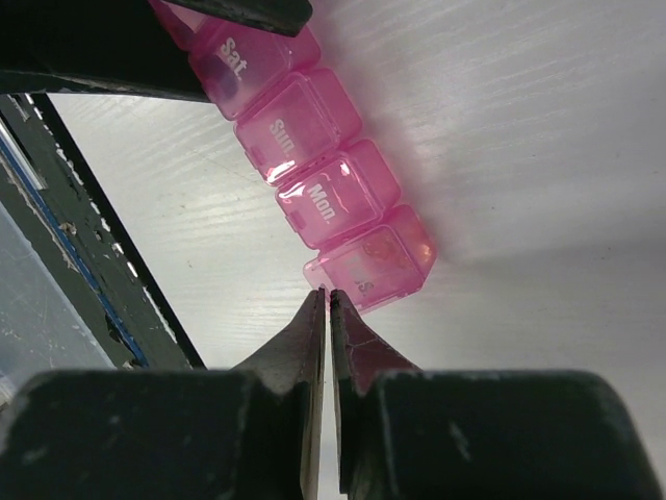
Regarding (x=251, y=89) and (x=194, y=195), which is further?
(x=194, y=195)

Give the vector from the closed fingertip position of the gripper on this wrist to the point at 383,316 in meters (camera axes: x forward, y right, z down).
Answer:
(0.040, 0.025, 0.013)

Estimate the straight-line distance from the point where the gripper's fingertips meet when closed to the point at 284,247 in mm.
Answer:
57

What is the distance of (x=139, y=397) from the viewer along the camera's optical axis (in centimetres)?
3.3

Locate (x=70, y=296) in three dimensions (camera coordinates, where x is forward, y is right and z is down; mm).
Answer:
(335, -219, 37)

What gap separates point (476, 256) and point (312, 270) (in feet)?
0.204

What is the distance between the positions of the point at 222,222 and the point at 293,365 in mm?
144

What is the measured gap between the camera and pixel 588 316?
0.472 ft

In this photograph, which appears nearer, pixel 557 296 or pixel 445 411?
pixel 445 411

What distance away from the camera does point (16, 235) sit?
0.329m

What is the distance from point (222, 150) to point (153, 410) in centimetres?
16.9

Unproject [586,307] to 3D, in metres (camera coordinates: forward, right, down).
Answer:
(0.143, 0.090, 0.020)

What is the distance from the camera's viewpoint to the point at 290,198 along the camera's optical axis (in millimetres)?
150

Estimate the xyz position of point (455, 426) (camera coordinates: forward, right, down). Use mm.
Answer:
(32, 10, 14)

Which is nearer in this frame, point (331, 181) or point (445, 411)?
point (445, 411)

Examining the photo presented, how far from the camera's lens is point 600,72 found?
109 millimetres

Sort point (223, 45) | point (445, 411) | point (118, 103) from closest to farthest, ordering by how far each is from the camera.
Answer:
point (445, 411), point (223, 45), point (118, 103)

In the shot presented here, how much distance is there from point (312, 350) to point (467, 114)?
0.090 meters

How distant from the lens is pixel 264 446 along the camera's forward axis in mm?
45

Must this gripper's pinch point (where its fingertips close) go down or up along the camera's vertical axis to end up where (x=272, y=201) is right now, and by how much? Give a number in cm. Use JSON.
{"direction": "up", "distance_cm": 4.0}

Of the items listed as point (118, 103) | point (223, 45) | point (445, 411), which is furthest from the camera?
point (118, 103)

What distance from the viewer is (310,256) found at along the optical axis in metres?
0.193

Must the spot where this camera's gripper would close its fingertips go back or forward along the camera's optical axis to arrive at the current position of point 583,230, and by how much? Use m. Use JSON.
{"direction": "back", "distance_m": 0.019}

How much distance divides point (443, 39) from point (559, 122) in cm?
4.3

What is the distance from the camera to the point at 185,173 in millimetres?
206

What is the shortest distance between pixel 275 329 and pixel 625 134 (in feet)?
0.607

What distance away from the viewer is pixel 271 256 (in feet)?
0.676
